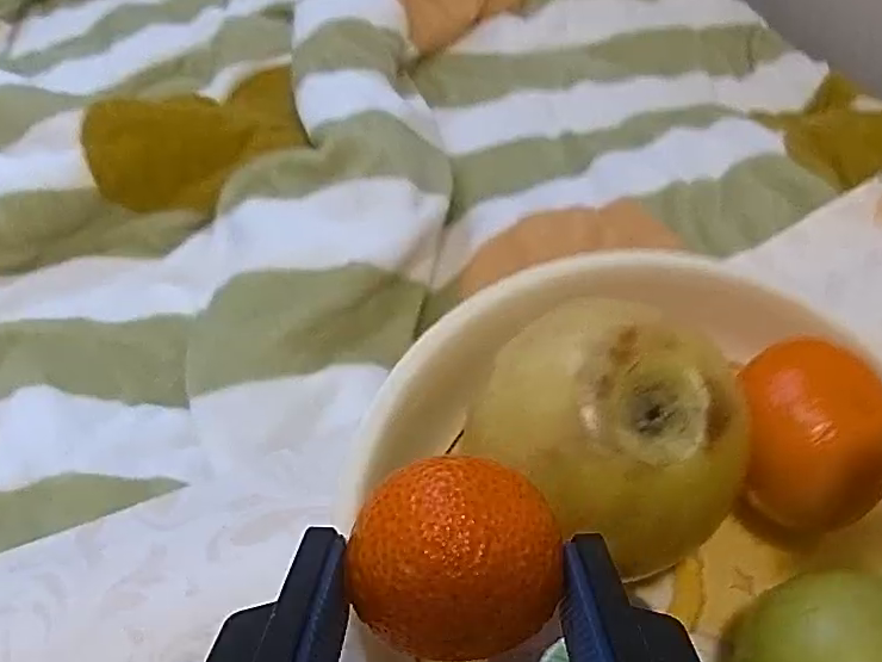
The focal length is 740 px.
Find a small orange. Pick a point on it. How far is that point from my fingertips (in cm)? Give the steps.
Where the fingertips would meet: at (455, 553), depth ≈ 13.1 cm
Small orange: at (454, 557), depth ≈ 10.4 cm
Forward = object depth - fingertip depth = 10.4 - 13.1 = -2.7 cm
Right of the fingertips ≈ 0.0 cm
Down from the fingertips ≈ -0.6 cm
Straight-line distance = sqrt(forward^2 + right^2 + down^2) = sqrt((-2.7)^2 + 0.0^2 + (-0.6)^2) = 2.8 cm
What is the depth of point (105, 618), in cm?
17.5
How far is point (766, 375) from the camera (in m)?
0.194
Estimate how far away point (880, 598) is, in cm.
14.7
